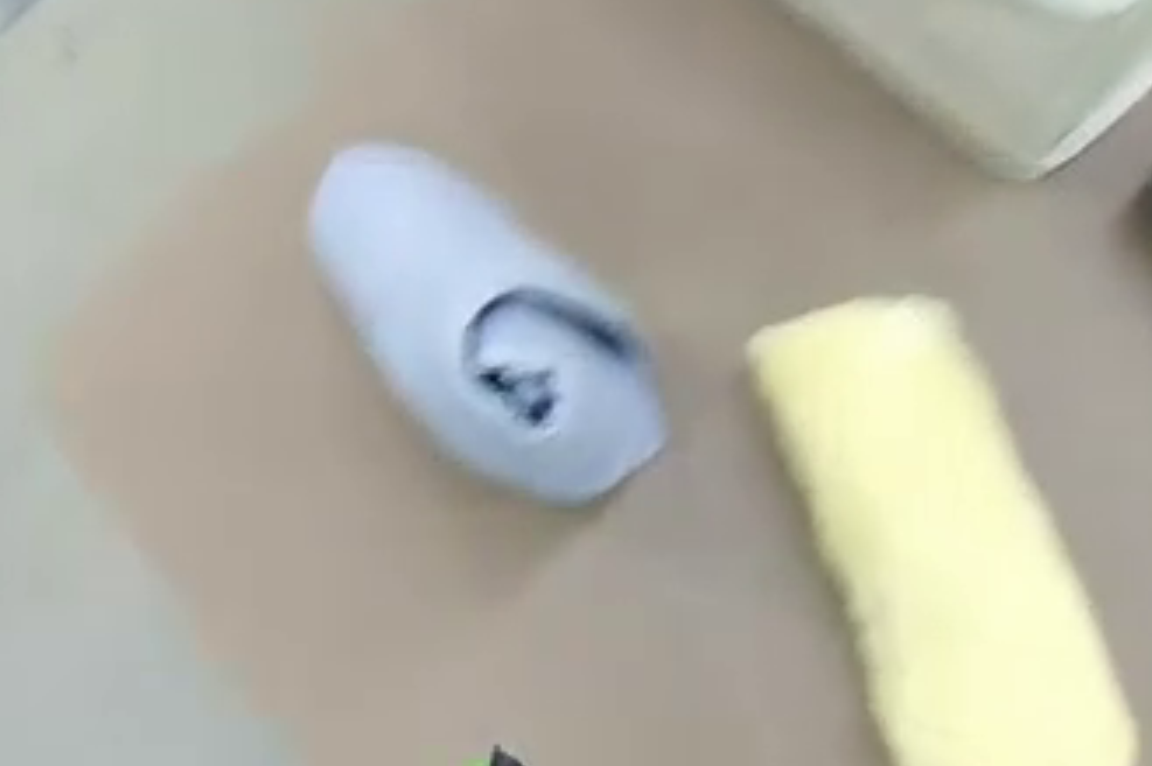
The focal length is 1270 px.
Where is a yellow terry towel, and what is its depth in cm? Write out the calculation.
Location: (992, 687)
Opposite edges: (847, 608), (1054, 532)
Size in the image = √((1054 − 847)² + (608 − 532)²) = 221 px
Physical size ≈ 8.4 cm
Distance from the camera = focal length × physical size / size in the image = 1270 × 8.4 / 221 = 48.3 cm
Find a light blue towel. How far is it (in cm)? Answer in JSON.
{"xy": [512, 355], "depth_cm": 37.1}
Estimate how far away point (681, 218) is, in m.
0.563
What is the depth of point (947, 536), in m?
0.457
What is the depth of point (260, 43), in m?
1.561
